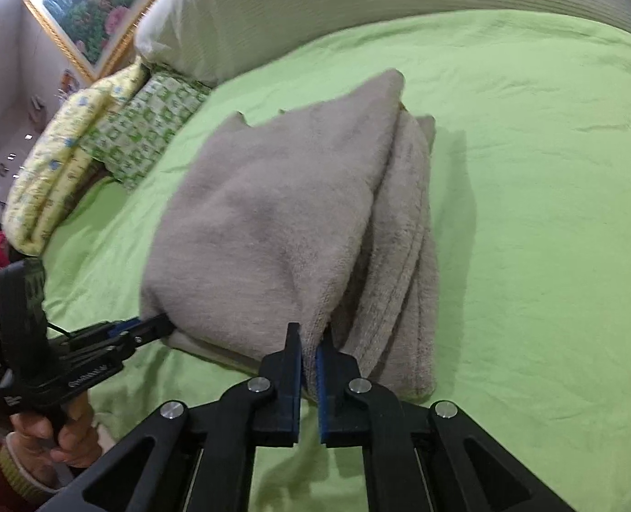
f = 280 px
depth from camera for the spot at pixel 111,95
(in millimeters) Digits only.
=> 554
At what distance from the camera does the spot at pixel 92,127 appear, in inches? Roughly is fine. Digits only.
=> 21
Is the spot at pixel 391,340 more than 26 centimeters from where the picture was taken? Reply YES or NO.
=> NO
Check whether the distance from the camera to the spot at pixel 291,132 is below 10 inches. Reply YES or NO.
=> YES
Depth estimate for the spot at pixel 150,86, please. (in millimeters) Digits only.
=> 575
